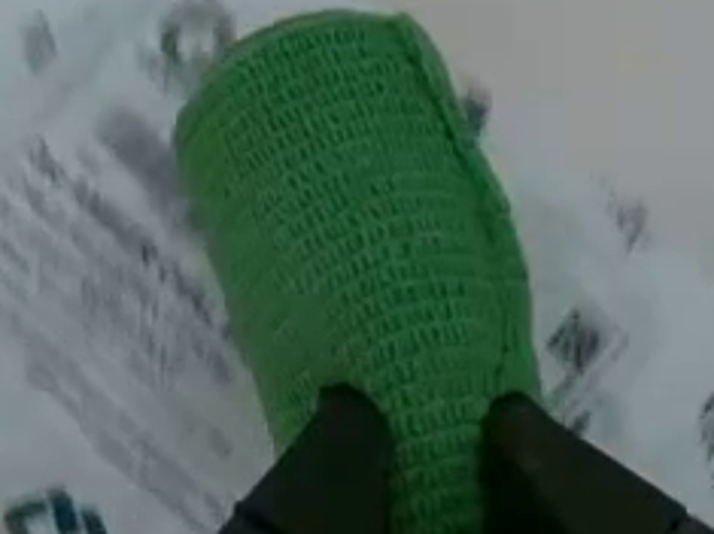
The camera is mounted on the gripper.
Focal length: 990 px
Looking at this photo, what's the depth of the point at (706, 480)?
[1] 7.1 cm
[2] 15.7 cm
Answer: 2
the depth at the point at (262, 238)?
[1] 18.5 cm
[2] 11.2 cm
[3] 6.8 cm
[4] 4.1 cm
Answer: 2
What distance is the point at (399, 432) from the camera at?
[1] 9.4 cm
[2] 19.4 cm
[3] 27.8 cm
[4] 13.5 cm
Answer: 1
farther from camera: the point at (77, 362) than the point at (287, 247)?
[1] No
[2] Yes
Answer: 2
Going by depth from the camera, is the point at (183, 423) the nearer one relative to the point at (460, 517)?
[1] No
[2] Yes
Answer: 1
